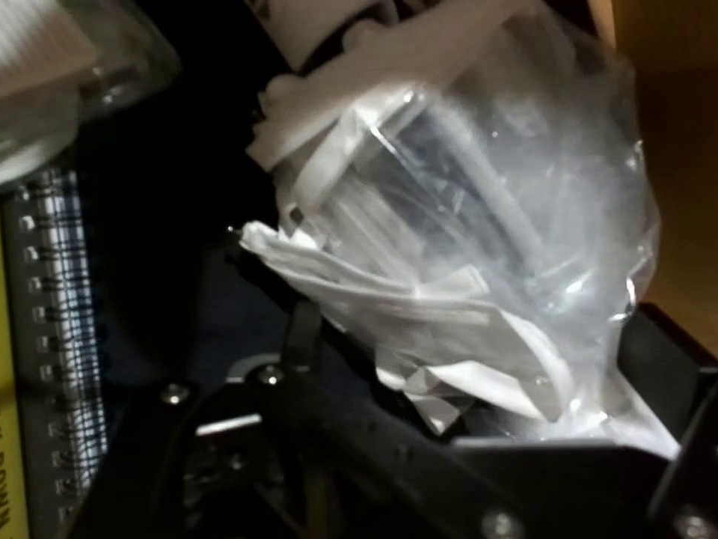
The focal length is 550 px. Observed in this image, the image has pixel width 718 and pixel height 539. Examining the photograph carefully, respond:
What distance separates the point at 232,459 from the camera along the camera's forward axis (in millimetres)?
115

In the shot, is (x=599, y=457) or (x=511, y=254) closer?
(x=599, y=457)

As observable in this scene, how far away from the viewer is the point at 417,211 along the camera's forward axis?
6.00 inches

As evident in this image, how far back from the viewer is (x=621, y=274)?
0.514 feet

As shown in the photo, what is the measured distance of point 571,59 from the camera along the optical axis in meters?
0.157

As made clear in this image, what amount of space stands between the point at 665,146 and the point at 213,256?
183mm

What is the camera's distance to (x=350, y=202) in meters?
0.155

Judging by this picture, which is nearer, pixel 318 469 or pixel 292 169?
pixel 318 469

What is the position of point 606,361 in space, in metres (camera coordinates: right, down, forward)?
(0.073, 0.027, 0.161)

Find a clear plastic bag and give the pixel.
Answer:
(486,202)

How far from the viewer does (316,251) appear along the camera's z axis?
6.24 inches

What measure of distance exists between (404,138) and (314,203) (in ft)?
0.104

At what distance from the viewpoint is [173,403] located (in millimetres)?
105

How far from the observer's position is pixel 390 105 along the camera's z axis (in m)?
0.143

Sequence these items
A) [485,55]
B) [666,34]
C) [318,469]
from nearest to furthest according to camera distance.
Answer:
[318,469] < [485,55] < [666,34]

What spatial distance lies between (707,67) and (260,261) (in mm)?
178

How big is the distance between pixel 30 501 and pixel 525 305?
0.504 ft

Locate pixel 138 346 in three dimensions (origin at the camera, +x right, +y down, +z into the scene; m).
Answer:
(-0.069, 0.024, 0.173)
